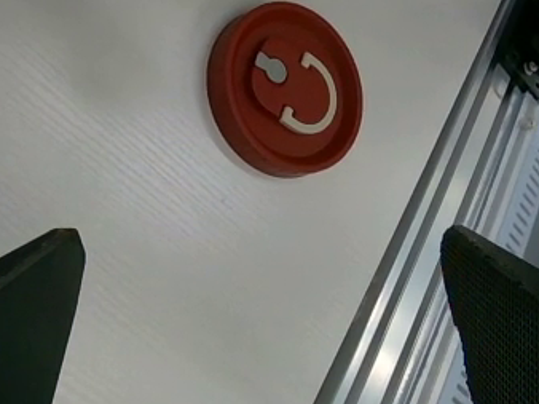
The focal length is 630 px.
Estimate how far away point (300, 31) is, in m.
0.42
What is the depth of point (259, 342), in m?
0.38
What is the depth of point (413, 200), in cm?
47.9
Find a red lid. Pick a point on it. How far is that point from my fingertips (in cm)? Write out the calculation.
Where the fingertips would meet: pixel (256, 244), depth ≈ 14.9 cm
Red lid: pixel (284, 82), depth ≈ 40.2 cm
Forward = object depth - fingertip depth = 40.2 - 14.9 = 25.3 cm
Right of the fingertips ≈ 2.0 cm
Down from the fingertips ≈ -7.2 cm
Straight-line distance = sqrt(forward^2 + right^2 + down^2) = sqrt(25.3^2 + 2.0^2 + (-7.2)^2) = 26.4 cm
